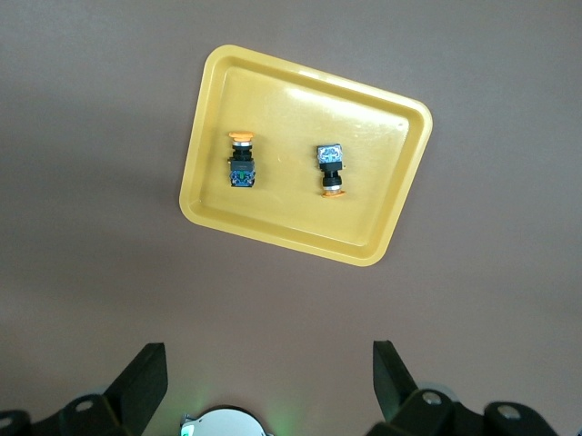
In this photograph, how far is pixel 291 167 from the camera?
21.58 inches

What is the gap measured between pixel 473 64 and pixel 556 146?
18.6 cm

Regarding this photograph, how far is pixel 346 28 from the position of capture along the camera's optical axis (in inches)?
19.32

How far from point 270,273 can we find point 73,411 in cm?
50.2

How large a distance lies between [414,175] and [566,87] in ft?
0.835

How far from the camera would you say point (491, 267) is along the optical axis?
594 mm

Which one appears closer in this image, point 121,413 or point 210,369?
point 121,413

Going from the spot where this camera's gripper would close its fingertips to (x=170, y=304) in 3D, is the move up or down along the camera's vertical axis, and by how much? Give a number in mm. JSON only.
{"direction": "down", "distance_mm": 91}

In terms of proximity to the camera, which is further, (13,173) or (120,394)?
(13,173)

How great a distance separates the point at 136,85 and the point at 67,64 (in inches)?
4.02

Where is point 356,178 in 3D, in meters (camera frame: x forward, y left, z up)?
(0.552, -0.100, 0.065)

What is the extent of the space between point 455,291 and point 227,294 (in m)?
0.395

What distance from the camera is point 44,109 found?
525 millimetres

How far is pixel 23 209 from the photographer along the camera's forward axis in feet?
1.873

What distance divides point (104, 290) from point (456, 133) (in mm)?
637

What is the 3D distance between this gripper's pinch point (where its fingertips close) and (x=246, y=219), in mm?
416

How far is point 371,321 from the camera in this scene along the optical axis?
24.63 inches

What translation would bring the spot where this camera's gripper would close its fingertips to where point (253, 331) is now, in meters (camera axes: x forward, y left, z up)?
(0.470, 0.061, -0.141)

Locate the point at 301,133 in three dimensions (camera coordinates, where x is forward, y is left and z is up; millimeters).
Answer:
(533, -13, 131)

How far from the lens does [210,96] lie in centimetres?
50.0

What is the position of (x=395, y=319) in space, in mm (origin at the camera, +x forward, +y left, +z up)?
(624, -181, -177)

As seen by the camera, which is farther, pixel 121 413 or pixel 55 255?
pixel 55 255

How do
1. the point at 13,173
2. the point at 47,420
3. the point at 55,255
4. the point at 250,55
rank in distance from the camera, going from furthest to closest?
the point at 55,255, the point at 13,173, the point at 250,55, the point at 47,420

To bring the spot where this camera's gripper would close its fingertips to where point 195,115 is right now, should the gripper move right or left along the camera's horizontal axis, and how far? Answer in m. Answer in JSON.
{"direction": "left", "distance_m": 0.130}

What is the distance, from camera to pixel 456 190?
0.556 metres

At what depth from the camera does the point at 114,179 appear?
55.5cm

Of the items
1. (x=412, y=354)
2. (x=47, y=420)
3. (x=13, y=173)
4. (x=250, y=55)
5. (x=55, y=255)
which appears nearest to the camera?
(x=47, y=420)
